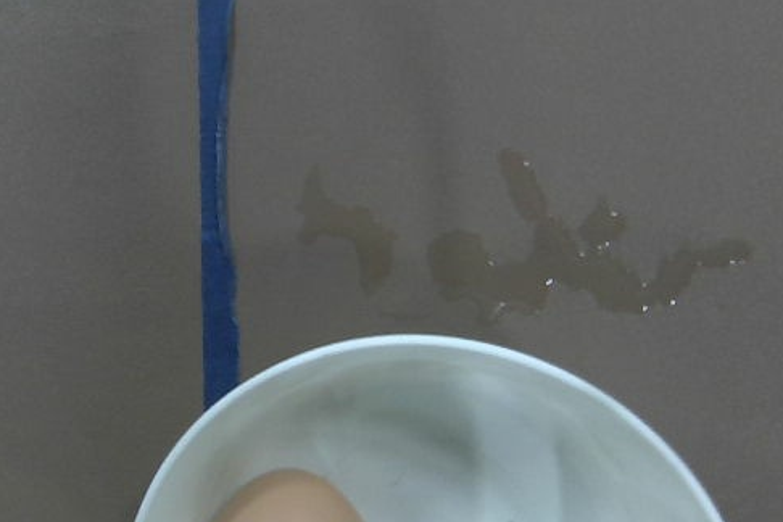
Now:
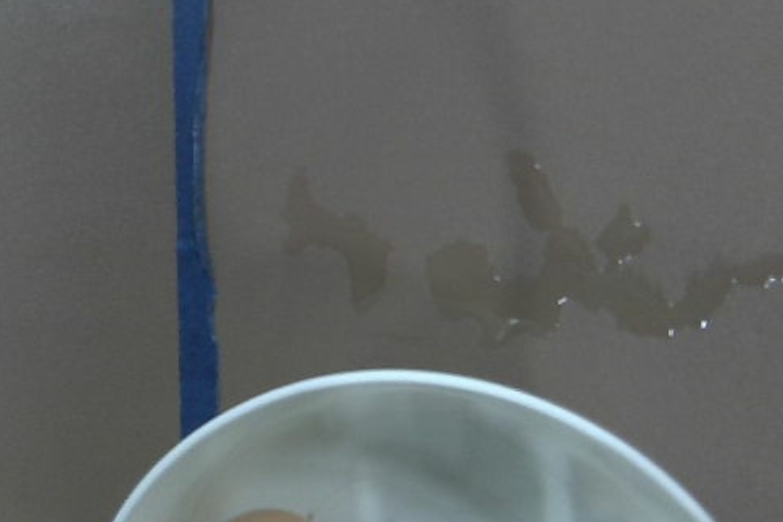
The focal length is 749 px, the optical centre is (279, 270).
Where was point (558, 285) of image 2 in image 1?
[544, 269]
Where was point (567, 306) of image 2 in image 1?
[553, 287]
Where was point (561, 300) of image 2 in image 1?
[548, 282]
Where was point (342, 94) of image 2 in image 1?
[352, 99]
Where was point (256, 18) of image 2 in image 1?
[274, 31]
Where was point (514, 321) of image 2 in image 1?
[504, 302]
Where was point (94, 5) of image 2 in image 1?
[125, 19]
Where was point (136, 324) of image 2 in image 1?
[163, 308]
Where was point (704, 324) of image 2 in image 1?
[674, 302]
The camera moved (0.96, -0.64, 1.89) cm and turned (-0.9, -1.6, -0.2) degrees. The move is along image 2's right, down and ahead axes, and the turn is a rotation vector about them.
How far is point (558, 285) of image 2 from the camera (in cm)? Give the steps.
Same point in image 1: (544, 269)
Lens distortion: small
Without the rotation = (544, 269) rotated by (0.9, 1.6, 0.2) degrees = (568, 258)
Disparity in y = 258 - 285 = -27 px
Pixels from centre = 258 - 270 = -12 px
Depth = (focal length * move down - pixels from centre * move ahead) / disparity = (749 * (-0.64) - (-12) * 1.89) / (-27) = (-479.36 - (-22.68)) / (-27) = -456.68 / (-27) = 16.9 cm
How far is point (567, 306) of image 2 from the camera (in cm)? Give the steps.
Same point in image 1: (553, 287)
Lens distortion: small
Without the rotation = (553, 287) rotated by (0.9, 1.6, 0.2) degrees = (577, 276)
Disparity in y = 276 - 306 = -30 px
Pixels from centre = 276 - 270 = 6 px
Depth = (focal length * move down - pixels from centre * move ahead) / disparity = (749 * (-0.64) - 6 * 1.89) / (-30) = (-479.36 - 11.34) / (-30) = -490.7 / (-30) = 16.4 cm
